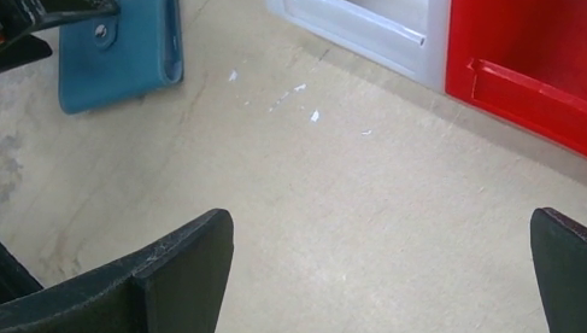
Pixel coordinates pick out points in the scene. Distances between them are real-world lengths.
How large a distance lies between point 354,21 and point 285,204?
0.408 ft

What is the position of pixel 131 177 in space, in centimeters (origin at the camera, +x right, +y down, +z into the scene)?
(-11.5, 0.8, 40.8)

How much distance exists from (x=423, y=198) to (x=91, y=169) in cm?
26.9

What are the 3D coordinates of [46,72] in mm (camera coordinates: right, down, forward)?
(-200, -77, 470)

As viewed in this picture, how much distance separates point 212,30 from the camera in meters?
0.38

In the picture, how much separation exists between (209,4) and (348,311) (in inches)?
9.02

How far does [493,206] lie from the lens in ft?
0.86

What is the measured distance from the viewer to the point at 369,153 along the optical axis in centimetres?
30.4

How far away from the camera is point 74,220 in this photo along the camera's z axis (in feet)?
1.44

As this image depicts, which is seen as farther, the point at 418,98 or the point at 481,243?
the point at 418,98

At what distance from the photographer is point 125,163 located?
412 millimetres

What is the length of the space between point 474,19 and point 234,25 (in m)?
0.19

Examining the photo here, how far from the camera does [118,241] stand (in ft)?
1.35

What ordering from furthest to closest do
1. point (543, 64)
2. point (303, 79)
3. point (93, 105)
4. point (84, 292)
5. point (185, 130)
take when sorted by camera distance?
point (93, 105)
point (185, 130)
point (303, 79)
point (543, 64)
point (84, 292)

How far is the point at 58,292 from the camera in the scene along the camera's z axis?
0.310 feet

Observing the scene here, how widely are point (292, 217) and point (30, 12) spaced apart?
7.38 inches

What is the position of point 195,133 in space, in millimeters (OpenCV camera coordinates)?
(-65, -23, 378)

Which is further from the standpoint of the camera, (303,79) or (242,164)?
(242,164)

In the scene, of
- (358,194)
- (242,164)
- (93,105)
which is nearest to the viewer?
(358,194)

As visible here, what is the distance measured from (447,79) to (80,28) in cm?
29.6

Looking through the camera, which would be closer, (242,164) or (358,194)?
(358,194)

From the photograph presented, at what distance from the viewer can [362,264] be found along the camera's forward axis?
0.30 metres

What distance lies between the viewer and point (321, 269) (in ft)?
1.04
